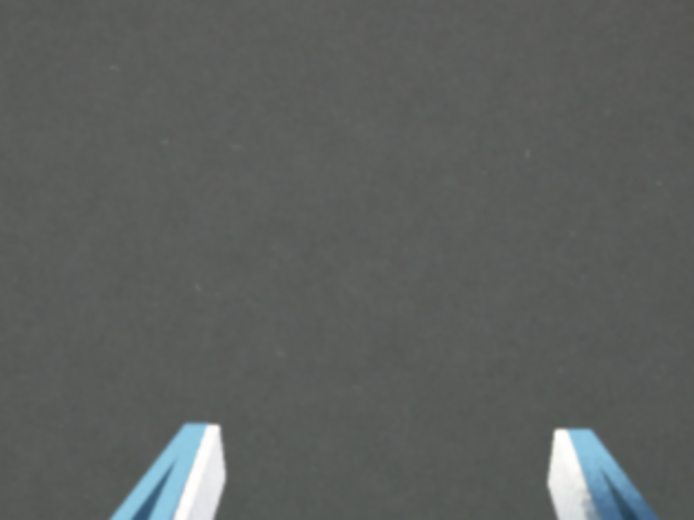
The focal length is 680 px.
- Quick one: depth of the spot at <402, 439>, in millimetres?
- I'd say 511 mm.
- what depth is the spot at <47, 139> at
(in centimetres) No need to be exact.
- It's 31 cm away.
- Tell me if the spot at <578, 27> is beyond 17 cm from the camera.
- Yes.
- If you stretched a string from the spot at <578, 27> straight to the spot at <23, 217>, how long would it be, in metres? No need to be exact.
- Close to 0.29 m.
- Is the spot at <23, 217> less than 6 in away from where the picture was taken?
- No.
